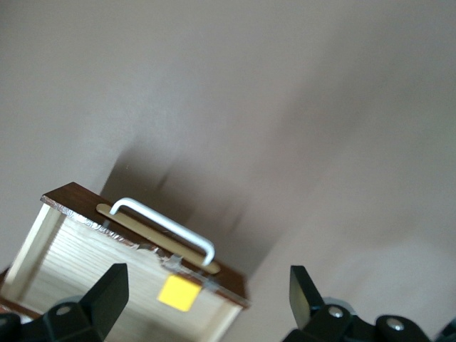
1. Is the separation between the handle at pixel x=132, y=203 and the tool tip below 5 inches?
no
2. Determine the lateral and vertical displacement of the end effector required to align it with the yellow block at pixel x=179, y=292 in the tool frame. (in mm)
Go 63 millimeters left and 152 millimeters down.
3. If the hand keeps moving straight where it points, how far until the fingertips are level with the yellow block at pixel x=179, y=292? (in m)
Close to 0.239 meters.
